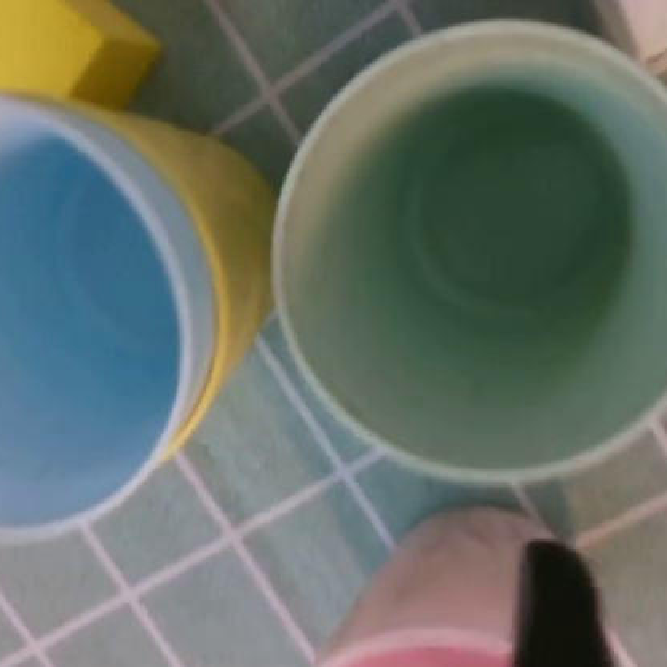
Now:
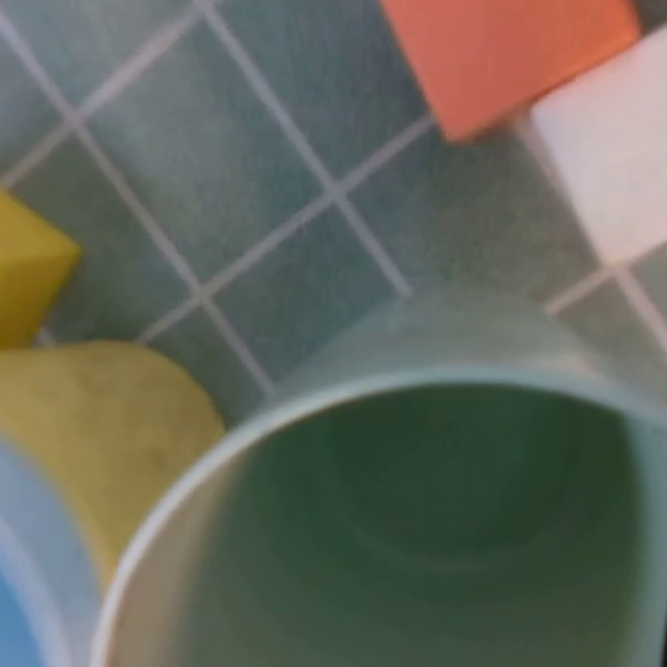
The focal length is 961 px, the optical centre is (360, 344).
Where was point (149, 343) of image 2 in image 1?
[220, 138]
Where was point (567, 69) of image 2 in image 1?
out of view
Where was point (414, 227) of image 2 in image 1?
hidden
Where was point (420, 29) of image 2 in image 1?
out of view
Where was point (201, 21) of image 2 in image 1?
out of view
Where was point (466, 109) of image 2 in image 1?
out of view
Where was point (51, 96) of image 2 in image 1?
out of view
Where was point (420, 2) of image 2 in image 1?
out of view
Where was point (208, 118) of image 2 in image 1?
out of view
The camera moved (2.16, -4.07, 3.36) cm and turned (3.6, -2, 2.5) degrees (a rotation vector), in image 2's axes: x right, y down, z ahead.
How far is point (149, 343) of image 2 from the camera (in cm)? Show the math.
In image 1: (220, 138)
Lens distortion: small
Without the rotation = (220, 138) rotated by (-3.6, 2, -2.5) degrees = (248, 207)
Parallax in y = 207 − 343 = -136 px
Pixels from centre = 207 − 344 = -137 px
Depth = (focal length × move down − pixels from centre × move ahead) ÷ parallax = (961 × (-4.07) − (-137) × 3.36) ÷ (-136) = (-3911.27 − (-460.32)) ÷ (-136) = -3450.95 ÷ (-136) = 25.4 cm
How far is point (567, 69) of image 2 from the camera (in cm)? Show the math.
In image 1: out of view, so can't triangulate
Estimated depth ≈ 18.4 cm
